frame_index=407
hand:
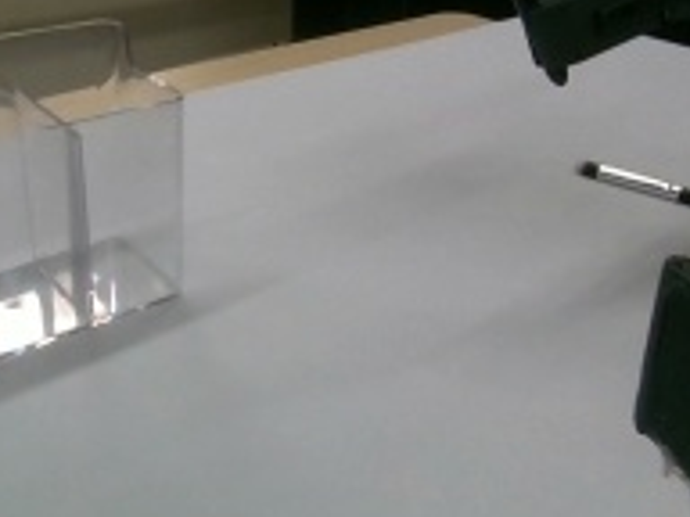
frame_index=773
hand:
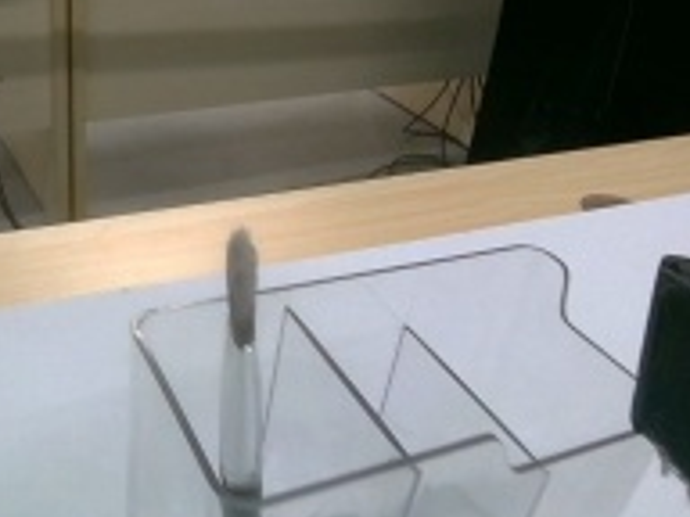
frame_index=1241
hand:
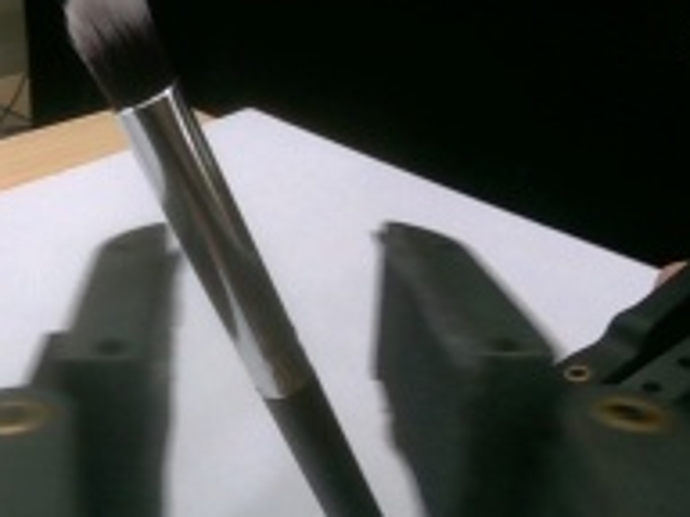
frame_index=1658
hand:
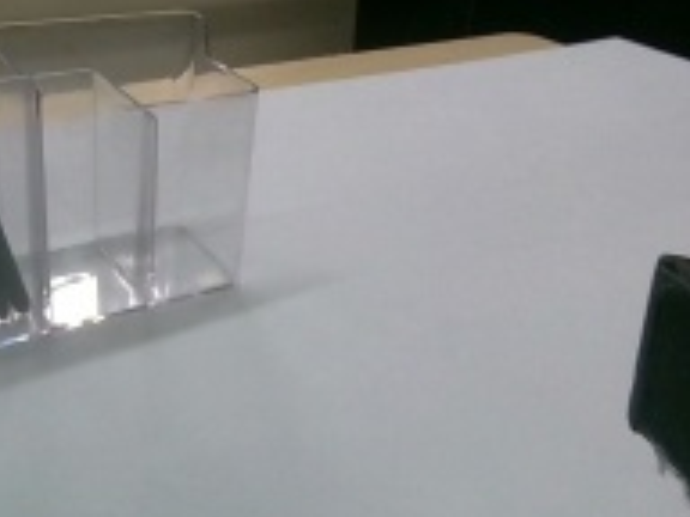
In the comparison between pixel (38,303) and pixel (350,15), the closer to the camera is pixel (38,303).
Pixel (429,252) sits 0.37 m from the camera.
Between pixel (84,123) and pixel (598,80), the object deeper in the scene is pixel (598,80).
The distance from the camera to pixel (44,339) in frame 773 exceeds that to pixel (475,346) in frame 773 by 0.07 m.
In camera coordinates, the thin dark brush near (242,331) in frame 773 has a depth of 0.12 m.
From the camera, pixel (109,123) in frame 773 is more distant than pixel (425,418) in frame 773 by 1.53 m.
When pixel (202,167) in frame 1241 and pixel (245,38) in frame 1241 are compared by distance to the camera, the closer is pixel (202,167) in frame 1241.
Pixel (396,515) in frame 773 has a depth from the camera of 0.17 m.
